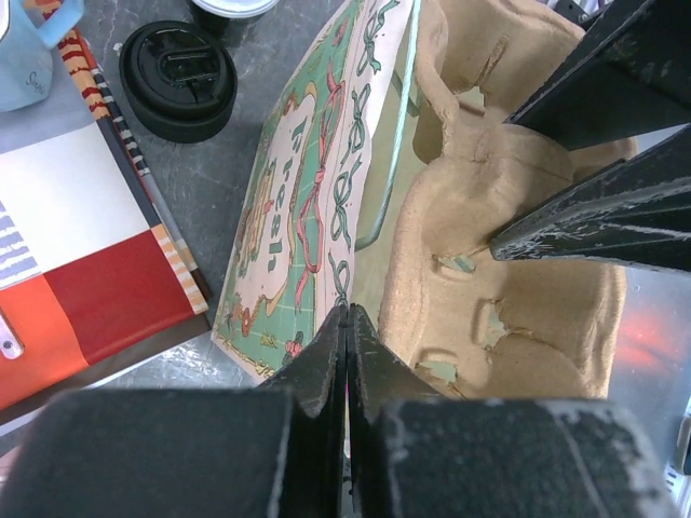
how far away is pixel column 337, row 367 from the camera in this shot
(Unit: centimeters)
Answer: From the lens, pixel column 337, row 367 is about 9.3 centimeters away.
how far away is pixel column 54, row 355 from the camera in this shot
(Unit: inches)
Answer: From the viewpoint of this photo, pixel column 54, row 355 is 13.5 inches away.
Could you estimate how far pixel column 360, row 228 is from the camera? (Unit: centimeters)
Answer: Pixel column 360, row 228 lies at roughly 14.7 centimeters from the camera.
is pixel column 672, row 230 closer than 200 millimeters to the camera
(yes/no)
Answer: Yes
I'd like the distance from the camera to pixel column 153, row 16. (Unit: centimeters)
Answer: The distance between the lens and pixel column 153, row 16 is 37.0 centimeters.
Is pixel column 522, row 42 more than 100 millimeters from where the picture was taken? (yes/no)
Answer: Yes
